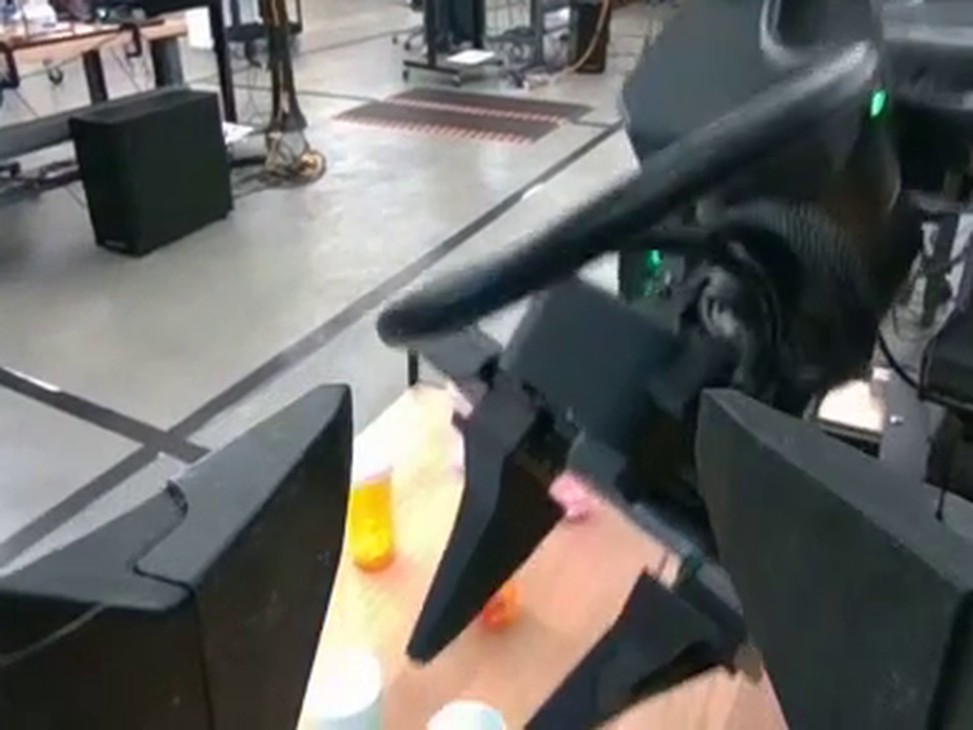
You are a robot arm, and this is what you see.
To extend this photo's scene beyond the yellow medicine bottle at (371,508), continuing away from the gripper, should I add canvas on the right or left edge?
=> left
If someone slid the yellow medicine bottle at (371,508) farther out on the gripper's same side, would it move right or left as seen by the camera?
=> left
Which side of the gripper, right or left, faces away from the white cap at (338,668) in the camera image?
=> right
With y measured upward from the image's bottom edge, is the y of the white cap at (338,668) less than the y of the yellow medicine bottle at (371,508)?
=> yes
